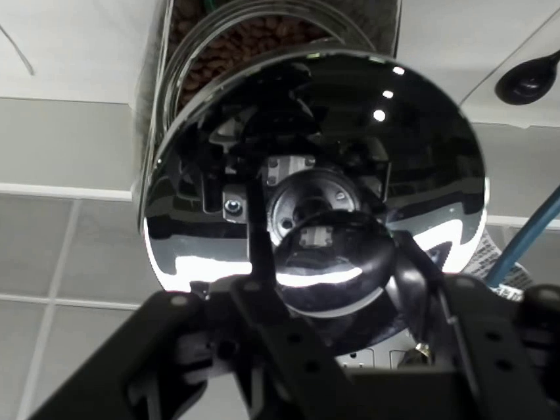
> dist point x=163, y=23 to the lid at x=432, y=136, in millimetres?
roughly 175 millimetres
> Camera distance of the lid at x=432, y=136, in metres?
roughly 0.175 metres
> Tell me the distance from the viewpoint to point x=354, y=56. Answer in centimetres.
roughly 16.3 centimetres
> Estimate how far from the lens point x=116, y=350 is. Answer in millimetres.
roughly 98 millimetres
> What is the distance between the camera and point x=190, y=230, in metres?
roughly 0.182 metres
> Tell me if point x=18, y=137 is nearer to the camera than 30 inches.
yes
